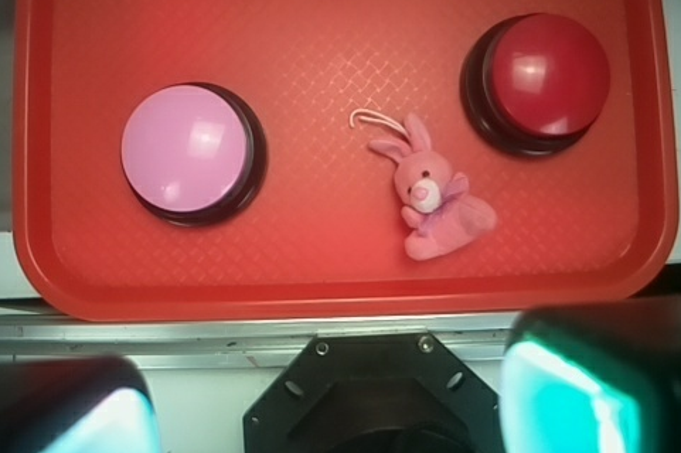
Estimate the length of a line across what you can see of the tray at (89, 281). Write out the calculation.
Real size ≈ 42.1 cm
Edges: (14, 94), (668, 94)
Size in the image = 668 - 14 = 654 px
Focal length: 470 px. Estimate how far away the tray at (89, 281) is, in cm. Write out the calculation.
Depth = focal length × real size / size in the image = 470 × 42.1 / 654 = 30.3 cm
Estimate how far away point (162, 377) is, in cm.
28.9
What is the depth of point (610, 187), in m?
0.301
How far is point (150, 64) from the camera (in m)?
0.299
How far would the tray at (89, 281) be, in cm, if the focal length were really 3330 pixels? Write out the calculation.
Depth = focal length × real size / size in the image = 3330 × 42.1 / 654 = 214.4 cm
